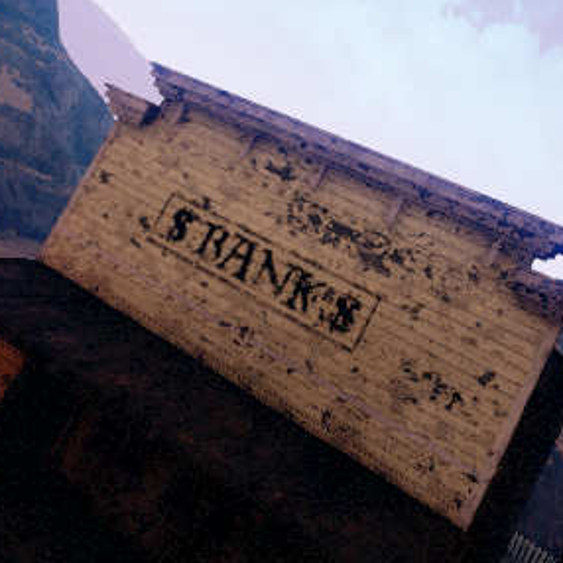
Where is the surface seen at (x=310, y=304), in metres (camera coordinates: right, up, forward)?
(0.56, -0.38, 11.07)

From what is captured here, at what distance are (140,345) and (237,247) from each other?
7.76 ft

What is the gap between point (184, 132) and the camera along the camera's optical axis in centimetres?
1324

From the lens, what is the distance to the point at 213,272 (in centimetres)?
1217

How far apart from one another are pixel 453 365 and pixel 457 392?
16.8 inches

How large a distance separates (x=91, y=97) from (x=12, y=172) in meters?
24.0

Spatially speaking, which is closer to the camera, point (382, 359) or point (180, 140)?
point (382, 359)

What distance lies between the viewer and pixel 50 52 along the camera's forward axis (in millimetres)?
58415

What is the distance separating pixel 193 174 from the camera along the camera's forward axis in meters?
12.9

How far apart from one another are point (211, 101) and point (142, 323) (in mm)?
4496

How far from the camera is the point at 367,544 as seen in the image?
807cm

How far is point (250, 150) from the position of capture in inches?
487

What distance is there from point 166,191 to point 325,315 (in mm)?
4424

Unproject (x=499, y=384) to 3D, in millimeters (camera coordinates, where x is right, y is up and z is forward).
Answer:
(3322, -1578, 9221)

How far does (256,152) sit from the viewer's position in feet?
40.4

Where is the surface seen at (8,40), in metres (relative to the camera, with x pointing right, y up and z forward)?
(-21.16, 19.55, 55.35)

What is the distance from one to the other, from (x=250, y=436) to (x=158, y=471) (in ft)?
8.98

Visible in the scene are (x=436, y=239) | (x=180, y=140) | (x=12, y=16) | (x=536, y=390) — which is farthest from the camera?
(x=12, y=16)

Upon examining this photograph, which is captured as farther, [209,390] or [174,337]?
[174,337]

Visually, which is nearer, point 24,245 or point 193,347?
point 193,347

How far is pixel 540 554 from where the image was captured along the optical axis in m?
25.0

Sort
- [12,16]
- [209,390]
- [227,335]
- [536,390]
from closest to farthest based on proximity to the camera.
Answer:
[536,390]
[209,390]
[227,335]
[12,16]

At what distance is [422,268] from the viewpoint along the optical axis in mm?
10197
